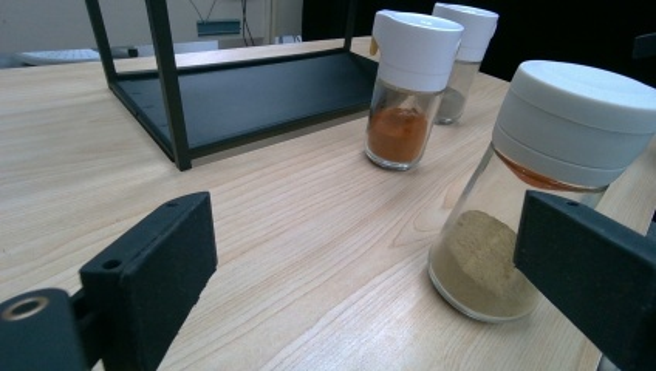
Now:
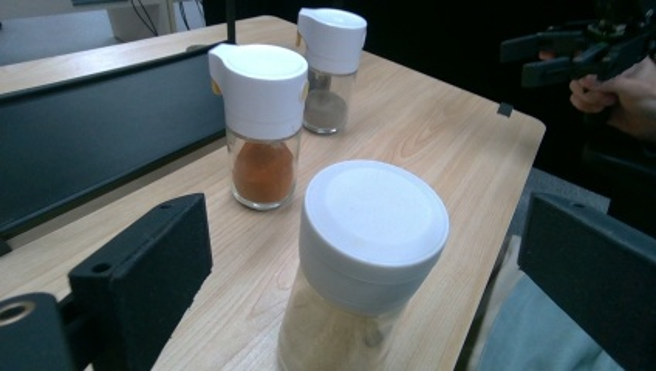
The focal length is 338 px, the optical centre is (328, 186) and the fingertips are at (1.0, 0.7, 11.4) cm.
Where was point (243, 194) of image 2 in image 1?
[378, 151]
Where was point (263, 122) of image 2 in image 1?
[419, 73]
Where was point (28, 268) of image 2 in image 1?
[204, 182]
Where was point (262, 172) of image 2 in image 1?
[400, 130]
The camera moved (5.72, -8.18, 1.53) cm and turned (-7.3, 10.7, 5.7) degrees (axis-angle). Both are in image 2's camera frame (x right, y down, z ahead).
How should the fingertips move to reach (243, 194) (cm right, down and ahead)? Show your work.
In image 1: (378, 151)
Lens distortion: small
With the camera's turn undone = (378, 151) rotated by (7.3, -10.7, -5.7) degrees = (309, 105)
Parallax in y = 105 - 194 = -89 px
Pixels from centre = 105 - 186 = -81 px
Depth = (focal length * move down - pixels from centre * move ahead) / parallax = (338 * (-8.18) - (-81) * 1.53) / (-89) = (-2764.84 - (-123.93)) / (-89) = -2640.91 / (-89) = 29.7 cm
Right of the camera = (x - centre x) * depth / focal length = (243 - 328) * 29.7 / 338 = -7.5 cm
Down from the camera = (y - centre y) * depth / focal length = (194 - 186) * 29.7 / 338 = 0.7 cm
From the fingertips = (right, down, depth) - fingertips = (-7.5, 0.7, 29.7) - (1.0, 0.7, 11.4) = (-8.5, 0.0, 18.3) cm
Between the fingers? no
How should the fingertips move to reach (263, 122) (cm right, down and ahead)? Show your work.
In image 1: (419, 73)
Lens distortion: small
With the camera's turn undone = (419, 73) rotated by (7.3, -10.7, -5.7) degrees = (343, 21)
Parallax in y = 21 - 122 = -101 px
Pixels from centre = 21 - 186 = -165 px
Depth = (focal length * move down - pixels from centre * move ahead) / parallax = (338 * (-8.18) - (-165) * 1.53) / (-101) = (-2764.84 - (-252.45)) / (-101) = -2512.39 / (-101) = 24.9 cm
Right of the camera = (x - centre x) * depth / focal length = (263 - 328) * 24.9 / 338 = -4.8 cm
Down from the camera = (y - centre y) * depth / focal length = (122 - 186) * 24.9 / 338 = -4.7 cm
From the fingertips = (right, down, depth) - fingertips = (-4.8, -4.7, 24.9) - (1.0, 0.7, 11.4) = (-5.8, -5.4, 13.5) cm
Between the fingers? no
